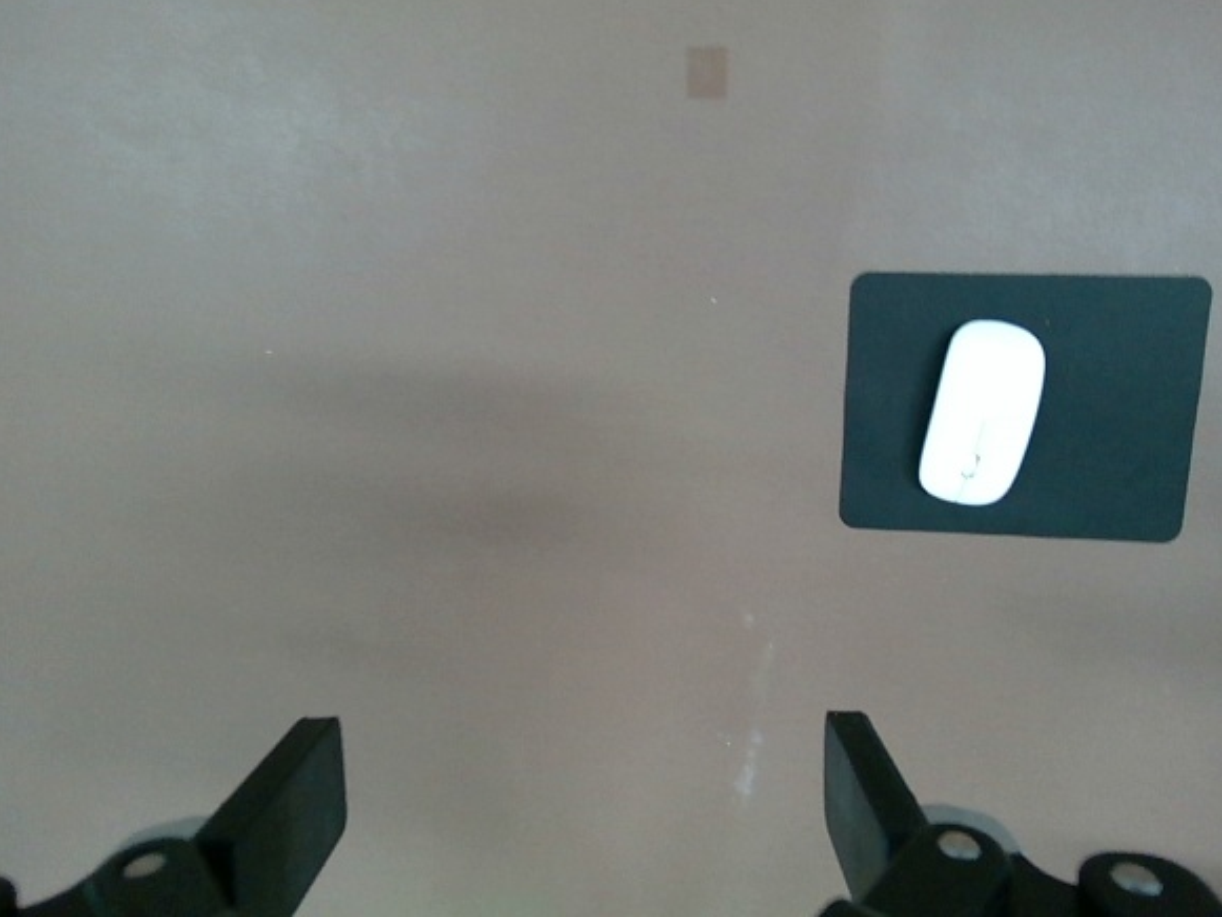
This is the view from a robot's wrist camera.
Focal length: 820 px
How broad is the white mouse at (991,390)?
59 mm.
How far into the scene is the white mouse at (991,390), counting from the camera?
481 mm.
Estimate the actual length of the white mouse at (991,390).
112 mm.
